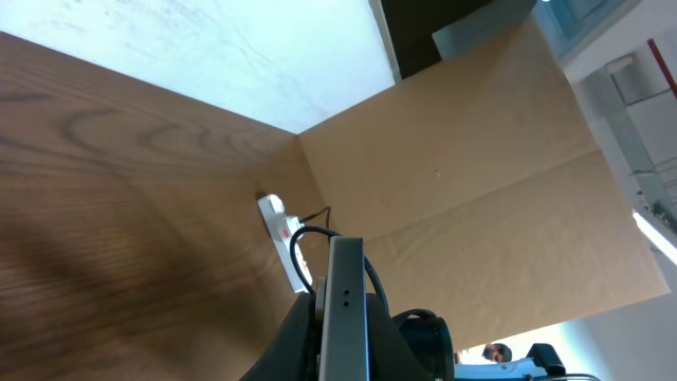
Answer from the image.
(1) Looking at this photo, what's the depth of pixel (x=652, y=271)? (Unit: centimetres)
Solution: About 85.1 cm
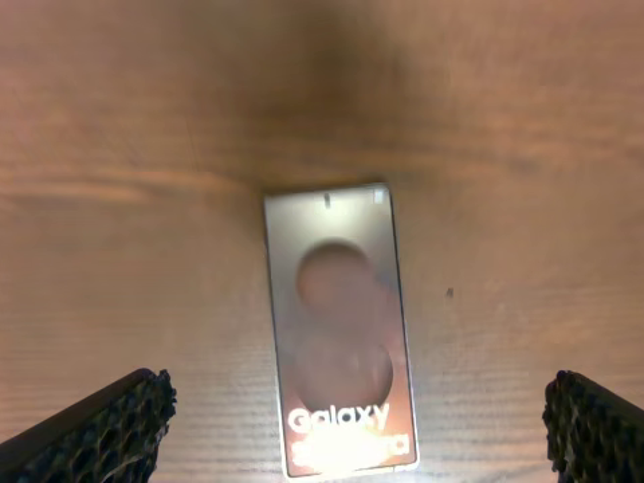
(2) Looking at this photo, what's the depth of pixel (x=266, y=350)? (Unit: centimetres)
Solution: About 26.2 cm
